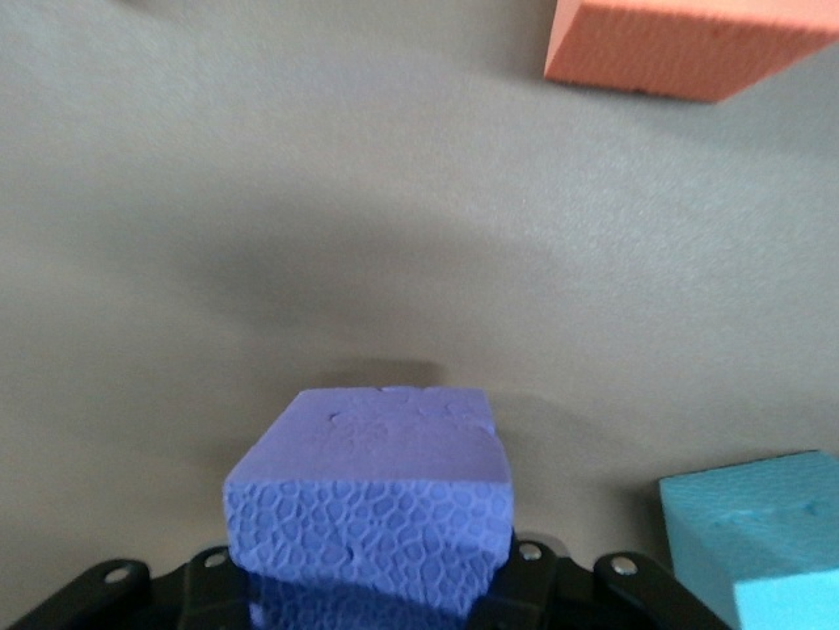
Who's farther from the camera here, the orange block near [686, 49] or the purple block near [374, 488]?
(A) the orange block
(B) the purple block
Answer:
A
